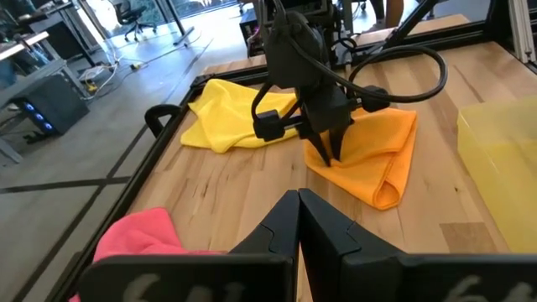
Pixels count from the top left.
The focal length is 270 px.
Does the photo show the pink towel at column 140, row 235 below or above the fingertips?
The pink towel at column 140, row 235 appears below the fingertips in the photo.

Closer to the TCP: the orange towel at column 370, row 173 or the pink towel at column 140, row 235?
Of the orange towel at column 370, row 173 and the pink towel at column 140, row 235, the one closer to the gripper's fingertips is the orange towel.

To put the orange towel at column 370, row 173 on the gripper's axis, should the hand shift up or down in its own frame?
In the gripper's own frame, pointing straight at the orange towel at column 370, row 173 requires the gripper to move down.

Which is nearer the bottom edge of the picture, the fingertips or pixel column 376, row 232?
Pixel column 376, row 232 is closer to the bottom edge than the fingertips.

